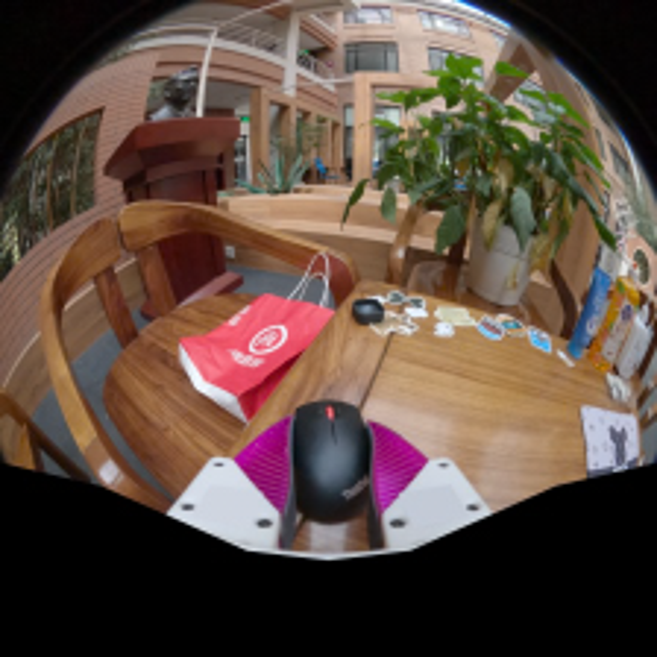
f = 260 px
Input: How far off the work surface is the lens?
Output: 19.9 cm
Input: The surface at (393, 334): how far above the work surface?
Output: 0.0 cm
